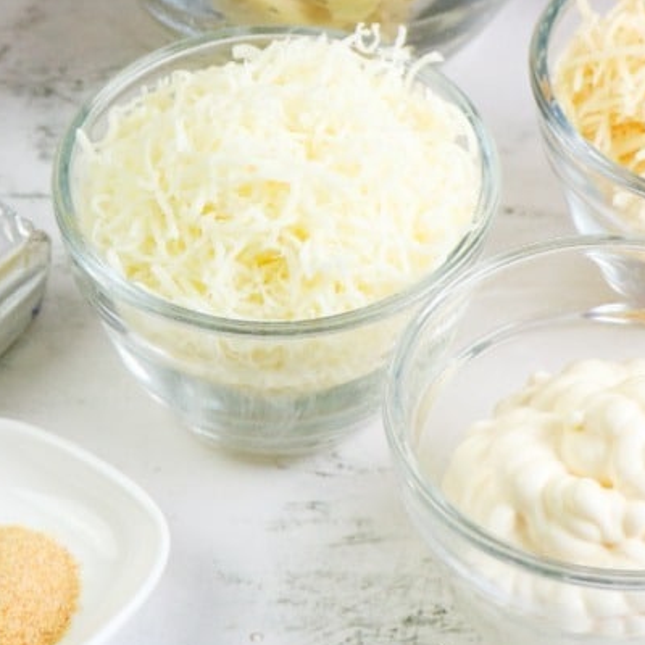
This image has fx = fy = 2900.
Find the distance between the clear glass bowl rim near <616, 576> and the camera.
The clear glass bowl rim near <616, 576> sits about 52.0 cm away.

Camera-wise, point <434, 13> or point <610, 528>, which is closer?
That would be point <610, 528>.

How far does the small glass bowl near <250, 355> lie from the point of view of this shot?
It's about 57.3 cm away.

